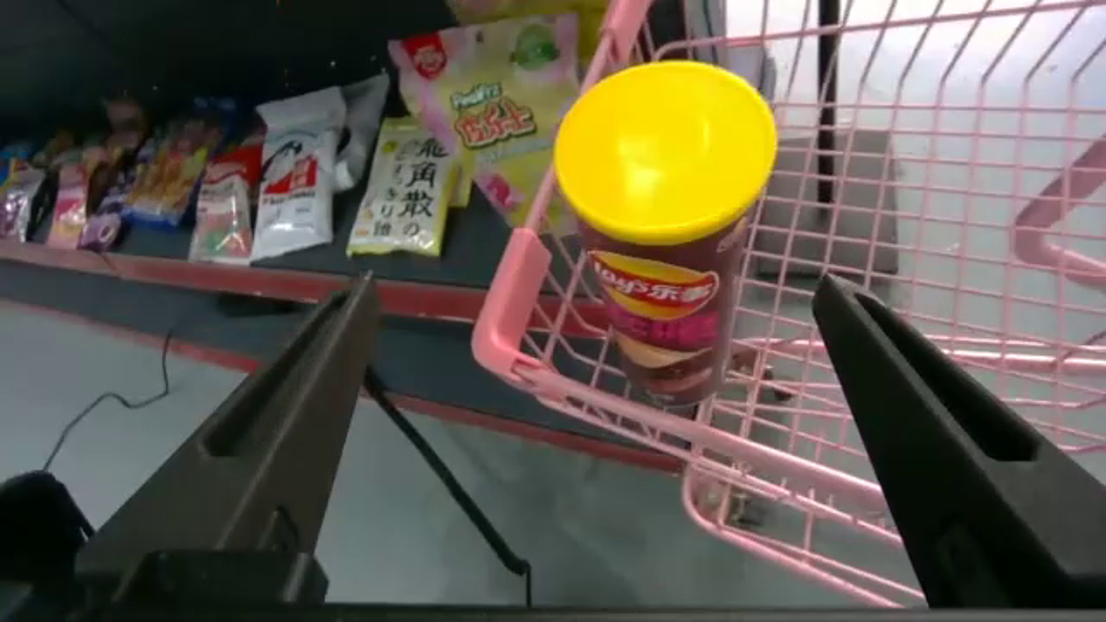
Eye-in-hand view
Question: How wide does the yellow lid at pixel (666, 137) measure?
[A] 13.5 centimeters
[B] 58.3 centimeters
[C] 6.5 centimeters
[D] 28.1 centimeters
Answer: [C]

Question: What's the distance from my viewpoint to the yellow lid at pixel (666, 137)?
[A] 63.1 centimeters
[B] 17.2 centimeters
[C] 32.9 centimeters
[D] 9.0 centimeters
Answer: [B]

